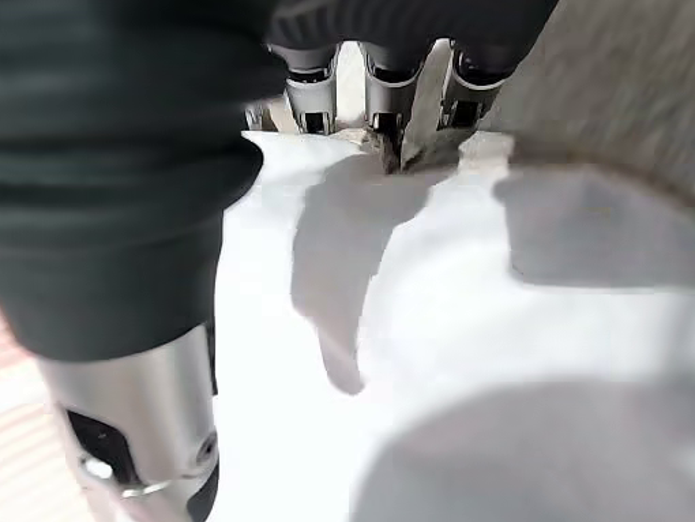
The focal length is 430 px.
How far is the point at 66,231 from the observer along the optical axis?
1.84 inches

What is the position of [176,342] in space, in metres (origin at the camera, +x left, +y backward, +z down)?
(0.025, -0.062, 0.012)

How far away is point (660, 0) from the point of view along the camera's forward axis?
14.4 centimetres

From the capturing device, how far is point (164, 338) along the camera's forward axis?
0.06m

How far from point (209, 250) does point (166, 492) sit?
4.7cm

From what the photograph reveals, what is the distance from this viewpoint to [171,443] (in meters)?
0.07

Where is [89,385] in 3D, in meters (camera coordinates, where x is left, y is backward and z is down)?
(0.037, -0.060, 0.018)

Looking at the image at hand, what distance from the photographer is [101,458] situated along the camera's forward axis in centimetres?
6.7

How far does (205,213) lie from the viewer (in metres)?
0.06

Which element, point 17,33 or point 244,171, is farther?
point 244,171

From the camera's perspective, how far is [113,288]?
0.05 m

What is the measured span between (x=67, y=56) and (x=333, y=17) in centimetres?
4.7

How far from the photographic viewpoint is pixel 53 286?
0.05m

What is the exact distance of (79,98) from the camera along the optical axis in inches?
1.65

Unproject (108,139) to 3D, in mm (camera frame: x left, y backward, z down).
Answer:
(25, -45, -13)

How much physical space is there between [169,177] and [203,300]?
2.1cm

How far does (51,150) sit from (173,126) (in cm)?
1.3

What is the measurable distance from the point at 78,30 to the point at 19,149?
0.01 metres
